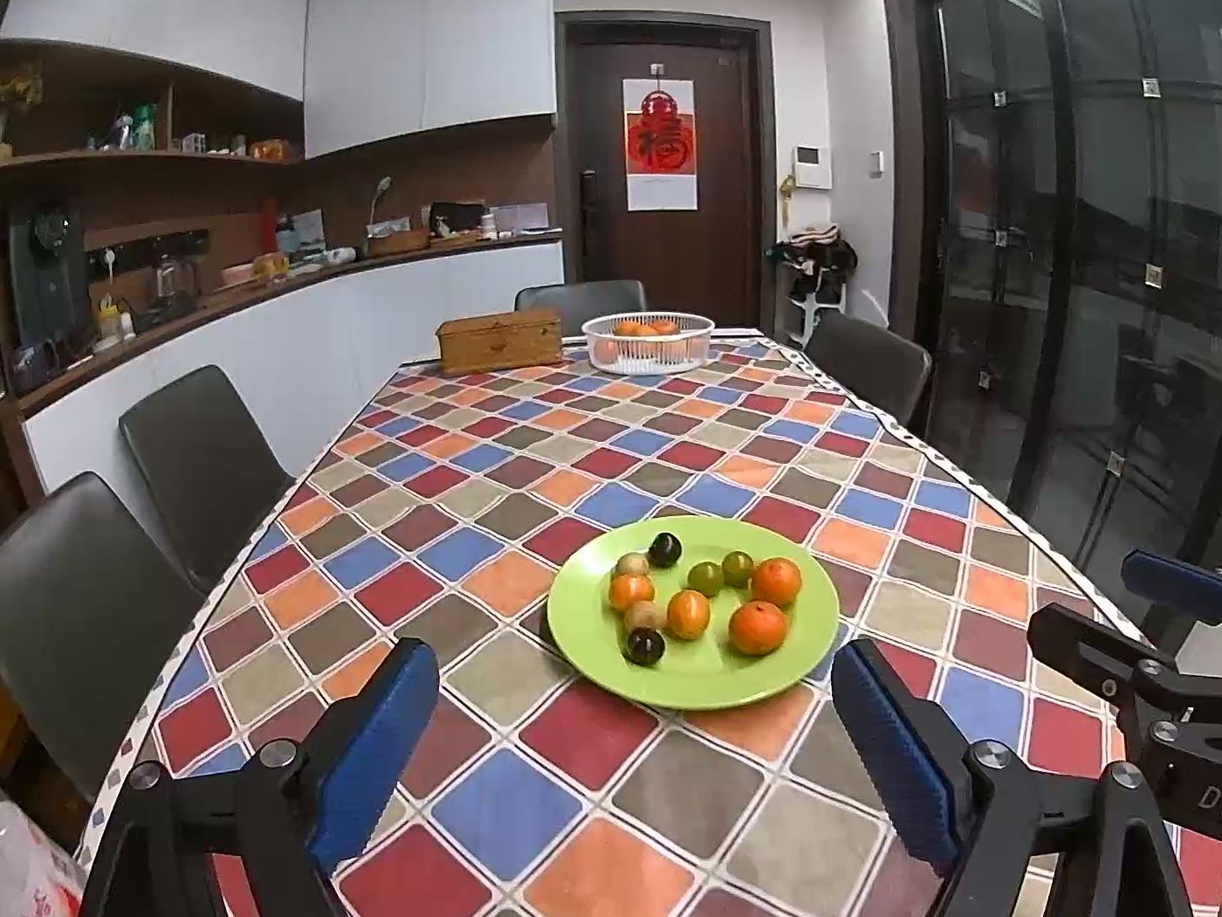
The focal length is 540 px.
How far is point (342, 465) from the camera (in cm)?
68.6
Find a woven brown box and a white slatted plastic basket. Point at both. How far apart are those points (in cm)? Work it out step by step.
Woven brown box: pixel (499, 343), depth ≈ 102.6 cm
White slatted plastic basket: pixel (648, 341), depth ≈ 94.5 cm
Gap in the image plane ≈ 29.7 cm
Depth gap = 102.6 - 94.5 = 8.1 cm
Total distance = √(gap in the image plane² + depth gap²) = √(29.7² + 8.1²) = 30.8 cm
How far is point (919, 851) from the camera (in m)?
0.065
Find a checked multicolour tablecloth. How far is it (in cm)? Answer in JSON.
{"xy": [502, 813], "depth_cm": 26.2}
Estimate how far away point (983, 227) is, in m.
1.376
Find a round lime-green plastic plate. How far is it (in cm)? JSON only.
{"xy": [694, 686], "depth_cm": 32.8}
